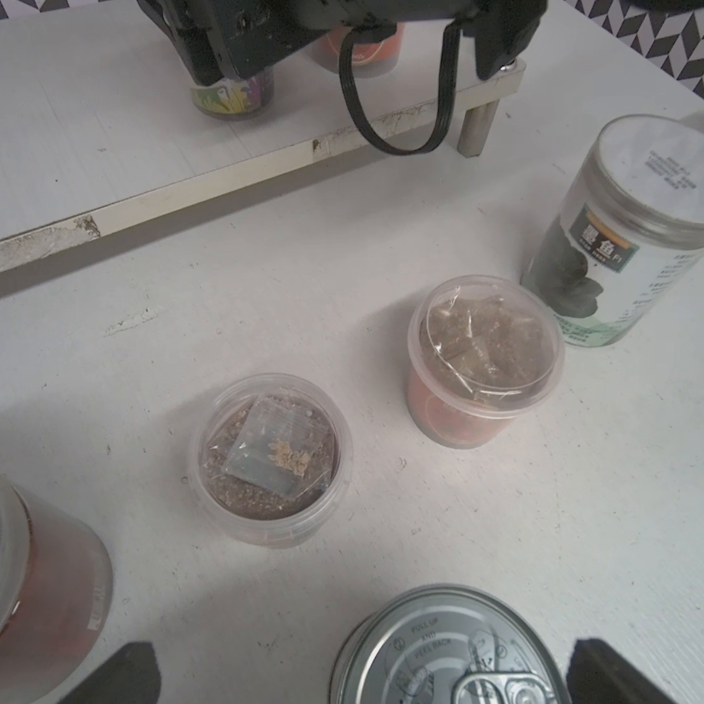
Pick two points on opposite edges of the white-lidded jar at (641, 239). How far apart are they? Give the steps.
True size: about 7.7 cm
Edges: (577, 175), (679, 277)
Size in pixels = sqrt((679 - 577)^2 + (277 - 175)^2) = 144 px
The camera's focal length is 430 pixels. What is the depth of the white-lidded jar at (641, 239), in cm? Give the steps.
Distance = focal length * true size / size in pixels = 430 * 7.7 / 144 = 23.0 cm
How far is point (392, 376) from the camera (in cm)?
27.7
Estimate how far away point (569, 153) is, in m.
0.396
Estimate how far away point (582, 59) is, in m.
0.476
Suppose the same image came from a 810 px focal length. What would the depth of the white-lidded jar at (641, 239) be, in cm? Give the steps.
Distance = focal length * true size / size in pixels = 810 * 7.7 / 144 = 43.3 cm
